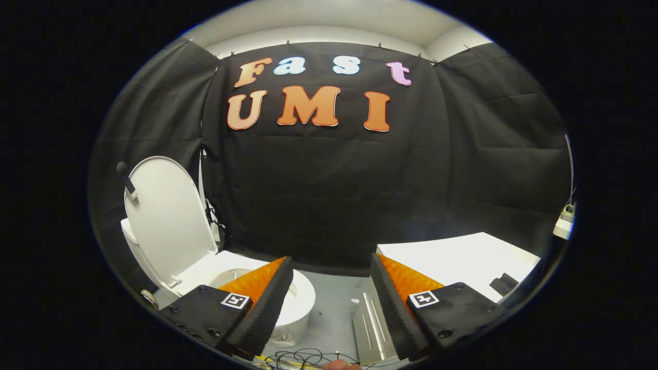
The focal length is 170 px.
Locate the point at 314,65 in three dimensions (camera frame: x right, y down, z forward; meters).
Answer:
(-0.145, -1.045, 0.887)

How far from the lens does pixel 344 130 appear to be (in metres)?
0.985

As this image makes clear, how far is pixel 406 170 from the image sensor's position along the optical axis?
1033 millimetres

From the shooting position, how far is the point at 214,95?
933mm

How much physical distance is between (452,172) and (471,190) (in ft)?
1.003

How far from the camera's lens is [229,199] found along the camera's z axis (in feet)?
3.994

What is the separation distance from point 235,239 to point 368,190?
1.278 metres

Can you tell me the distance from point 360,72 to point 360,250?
1500mm

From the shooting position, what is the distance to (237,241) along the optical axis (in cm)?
128.3

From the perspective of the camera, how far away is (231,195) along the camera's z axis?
1168mm

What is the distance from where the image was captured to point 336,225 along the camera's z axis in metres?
1.112

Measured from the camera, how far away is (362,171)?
102.2 centimetres

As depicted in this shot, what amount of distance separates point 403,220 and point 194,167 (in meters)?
1.761

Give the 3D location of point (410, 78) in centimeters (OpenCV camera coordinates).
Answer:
(58.8, -95.9, 88.5)
